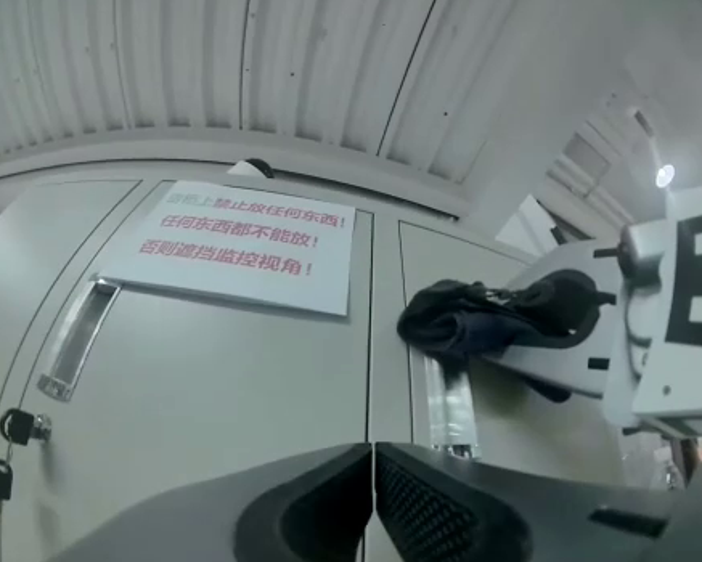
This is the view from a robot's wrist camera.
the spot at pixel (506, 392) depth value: 168 millimeters.
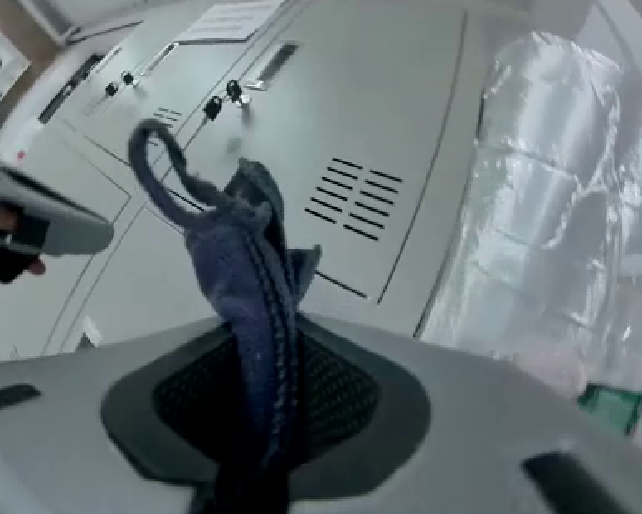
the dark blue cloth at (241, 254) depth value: 95 millimeters.
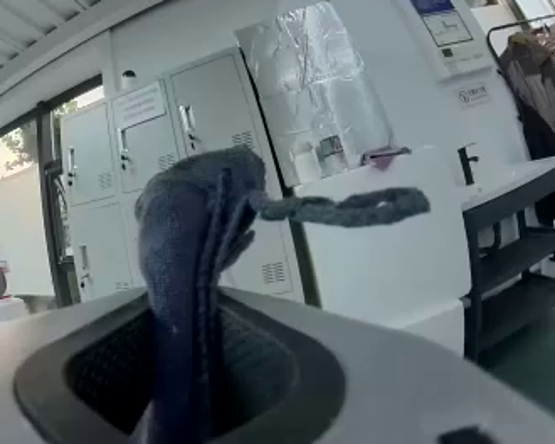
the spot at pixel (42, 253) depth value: 1575 millimeters.
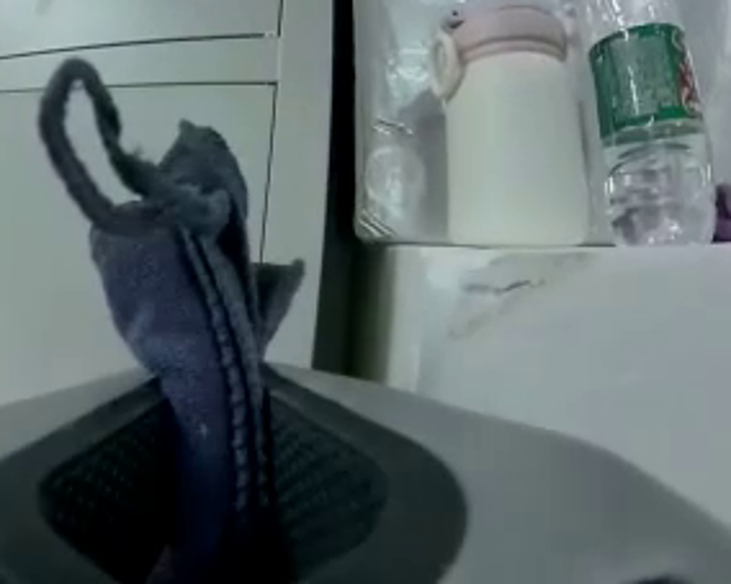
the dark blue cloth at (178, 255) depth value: 89 millimeters.
